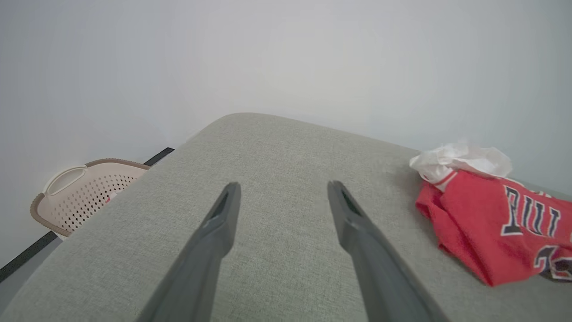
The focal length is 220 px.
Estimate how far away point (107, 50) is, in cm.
57.0
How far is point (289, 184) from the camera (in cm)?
29.8
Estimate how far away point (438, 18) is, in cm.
42.6
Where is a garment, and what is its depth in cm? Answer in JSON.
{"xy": [503, 225], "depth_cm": 21.4}
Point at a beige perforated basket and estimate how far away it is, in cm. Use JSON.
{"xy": [78, 189], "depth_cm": 56.7}
